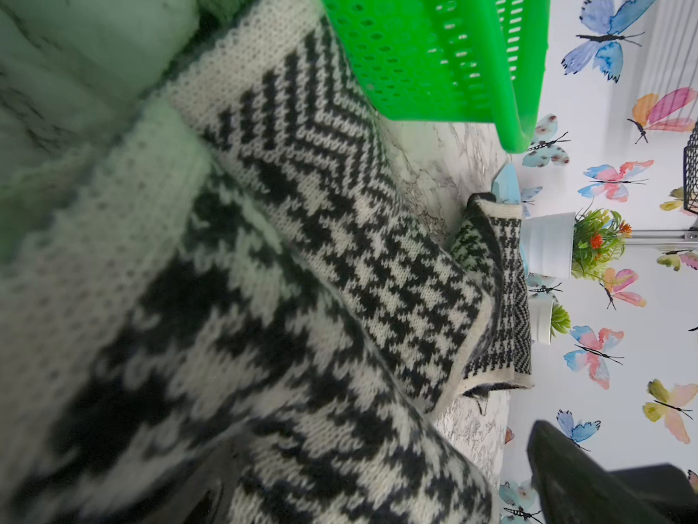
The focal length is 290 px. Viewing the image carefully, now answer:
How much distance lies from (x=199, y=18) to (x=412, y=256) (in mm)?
143

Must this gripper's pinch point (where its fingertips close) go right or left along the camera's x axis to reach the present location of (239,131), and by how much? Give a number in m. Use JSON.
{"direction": "left", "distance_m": 0.051}

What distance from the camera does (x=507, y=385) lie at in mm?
378

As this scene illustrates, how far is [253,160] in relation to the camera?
0.410 ft

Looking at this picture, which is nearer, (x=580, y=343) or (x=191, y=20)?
(x=191, y=20)

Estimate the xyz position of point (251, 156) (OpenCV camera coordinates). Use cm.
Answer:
(-3.9, -4.0, 12.4)

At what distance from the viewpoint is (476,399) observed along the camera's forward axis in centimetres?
46.4

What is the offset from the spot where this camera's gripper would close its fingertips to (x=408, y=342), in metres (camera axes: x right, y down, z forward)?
(0.027, -0.006, 0.083)

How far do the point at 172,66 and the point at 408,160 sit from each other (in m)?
0.180

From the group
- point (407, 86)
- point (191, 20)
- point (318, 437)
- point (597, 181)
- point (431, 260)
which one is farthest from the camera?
point (597, 181)

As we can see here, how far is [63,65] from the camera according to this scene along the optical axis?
95mm

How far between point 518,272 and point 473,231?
15.9 cm

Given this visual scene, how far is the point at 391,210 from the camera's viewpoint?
17.3 centimetres

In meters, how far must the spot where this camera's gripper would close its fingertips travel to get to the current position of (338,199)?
0.102

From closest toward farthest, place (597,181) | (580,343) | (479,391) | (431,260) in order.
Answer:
(431,260)
(479,391)
(597,181)
(580,343)

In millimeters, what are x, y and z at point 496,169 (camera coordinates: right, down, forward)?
(255, -148, 482)

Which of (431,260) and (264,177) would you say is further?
(431,260)

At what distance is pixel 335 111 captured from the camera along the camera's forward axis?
5.24 inches

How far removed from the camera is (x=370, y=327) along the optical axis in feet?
0.549

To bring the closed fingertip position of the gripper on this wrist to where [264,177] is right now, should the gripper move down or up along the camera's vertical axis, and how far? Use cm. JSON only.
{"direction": "up", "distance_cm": 8.5}

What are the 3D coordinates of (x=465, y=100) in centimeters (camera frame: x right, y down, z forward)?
(6.1, -7.7, 14.6)

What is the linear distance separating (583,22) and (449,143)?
281 mm

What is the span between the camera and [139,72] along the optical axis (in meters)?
0.108

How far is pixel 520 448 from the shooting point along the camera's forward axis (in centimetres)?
73.9

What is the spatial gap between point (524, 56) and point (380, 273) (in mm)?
180

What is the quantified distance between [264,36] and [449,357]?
181 millimetres

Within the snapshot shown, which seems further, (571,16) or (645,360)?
(645,360)
